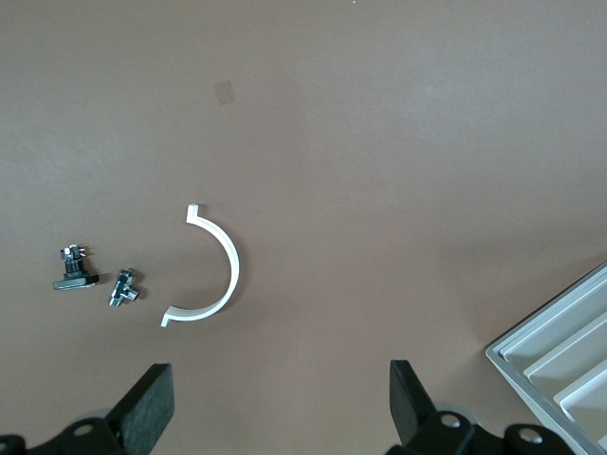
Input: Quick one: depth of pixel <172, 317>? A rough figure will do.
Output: 56 cm
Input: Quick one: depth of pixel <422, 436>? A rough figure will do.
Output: 10 cm
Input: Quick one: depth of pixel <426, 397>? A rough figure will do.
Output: 12 cm
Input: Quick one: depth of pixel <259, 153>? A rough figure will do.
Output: 53 cm
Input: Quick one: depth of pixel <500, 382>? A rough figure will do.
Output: 60 cm
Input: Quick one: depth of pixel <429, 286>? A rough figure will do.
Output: 57 cm
